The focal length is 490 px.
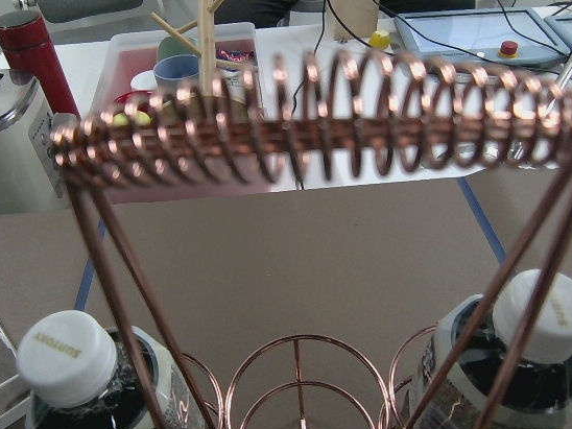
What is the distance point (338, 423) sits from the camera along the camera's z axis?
0.357 metres

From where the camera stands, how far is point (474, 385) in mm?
197

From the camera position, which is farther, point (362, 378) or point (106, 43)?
point (106, 43)

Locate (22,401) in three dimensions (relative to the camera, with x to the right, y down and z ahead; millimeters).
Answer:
(-200, 142, 364)

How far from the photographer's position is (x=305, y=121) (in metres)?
0.078

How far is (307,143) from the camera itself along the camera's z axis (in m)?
0.079

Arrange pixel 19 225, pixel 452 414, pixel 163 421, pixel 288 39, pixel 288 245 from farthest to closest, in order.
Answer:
pixel 288 39
pixel 19 225
pixel 288 245
pixel 452 414
pixel 163 421

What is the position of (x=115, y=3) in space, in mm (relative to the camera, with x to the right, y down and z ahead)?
(-692, -856, 1971)

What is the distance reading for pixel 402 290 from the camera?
1.450 feet

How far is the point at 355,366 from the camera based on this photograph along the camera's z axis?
15.35 inches

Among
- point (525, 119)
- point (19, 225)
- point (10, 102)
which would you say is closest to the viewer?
point (525, 119)

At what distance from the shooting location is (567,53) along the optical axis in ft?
2.973

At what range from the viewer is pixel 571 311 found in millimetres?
174

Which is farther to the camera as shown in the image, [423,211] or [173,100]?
[423,211]

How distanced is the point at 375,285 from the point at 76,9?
6.409 ft

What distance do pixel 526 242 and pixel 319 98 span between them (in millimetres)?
67

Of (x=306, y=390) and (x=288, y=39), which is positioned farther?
(x=288, y=39)

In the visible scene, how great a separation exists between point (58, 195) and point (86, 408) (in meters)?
0.522

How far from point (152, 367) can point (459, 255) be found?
1.138 feet

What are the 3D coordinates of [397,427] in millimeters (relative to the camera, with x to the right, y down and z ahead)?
(67, 128, 291)

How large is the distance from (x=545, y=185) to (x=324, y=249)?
0.263m

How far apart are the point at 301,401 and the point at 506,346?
0.196m

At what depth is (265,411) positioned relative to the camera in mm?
364
